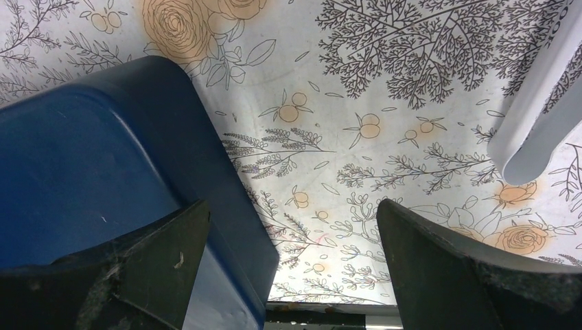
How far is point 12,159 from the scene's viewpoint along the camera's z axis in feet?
0.469

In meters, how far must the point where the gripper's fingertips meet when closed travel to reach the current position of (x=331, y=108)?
0.059

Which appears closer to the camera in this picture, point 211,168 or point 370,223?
point 211,168

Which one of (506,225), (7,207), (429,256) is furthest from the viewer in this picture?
(506,225)

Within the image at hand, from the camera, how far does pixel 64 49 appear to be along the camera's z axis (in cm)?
18.1

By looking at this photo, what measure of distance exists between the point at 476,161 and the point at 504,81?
0.148 ft

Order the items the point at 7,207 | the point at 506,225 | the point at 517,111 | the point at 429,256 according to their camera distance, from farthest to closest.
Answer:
the point at 506,225 > the point at 7,207 > the point at 517,111 > the point at 429,256

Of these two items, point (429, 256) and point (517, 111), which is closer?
point (429, 256)

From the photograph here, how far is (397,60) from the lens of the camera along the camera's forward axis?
14.8 cm

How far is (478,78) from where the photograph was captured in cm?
14.4

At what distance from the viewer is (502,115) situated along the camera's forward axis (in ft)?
0.494

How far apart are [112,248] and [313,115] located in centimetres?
12.0

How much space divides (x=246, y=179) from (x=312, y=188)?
0.046m

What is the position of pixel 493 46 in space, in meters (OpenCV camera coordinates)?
(0.093, -0.056, 0.136)

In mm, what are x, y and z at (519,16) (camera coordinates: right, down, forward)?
(99, -66, 128)

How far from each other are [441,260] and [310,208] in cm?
12.7

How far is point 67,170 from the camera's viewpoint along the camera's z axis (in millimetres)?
140

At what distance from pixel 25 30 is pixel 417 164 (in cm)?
25.0

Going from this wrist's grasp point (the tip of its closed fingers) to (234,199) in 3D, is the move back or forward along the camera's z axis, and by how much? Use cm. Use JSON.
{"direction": "forward", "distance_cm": 4.2}

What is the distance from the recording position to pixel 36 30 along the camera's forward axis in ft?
0.583

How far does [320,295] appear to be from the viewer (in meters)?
0.256

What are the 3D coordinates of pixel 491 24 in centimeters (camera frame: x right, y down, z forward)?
(8.9, -6.5, 13.2)

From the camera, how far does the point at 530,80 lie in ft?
0.423

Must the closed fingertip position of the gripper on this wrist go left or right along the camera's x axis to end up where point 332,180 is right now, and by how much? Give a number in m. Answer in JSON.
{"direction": "right", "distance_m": 0.026}

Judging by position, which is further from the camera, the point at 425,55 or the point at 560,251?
the point at 560,251

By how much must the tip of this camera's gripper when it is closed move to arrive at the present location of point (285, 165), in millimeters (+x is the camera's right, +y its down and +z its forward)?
(-5, -20, 44)

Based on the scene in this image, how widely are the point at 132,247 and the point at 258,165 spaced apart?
118 mm
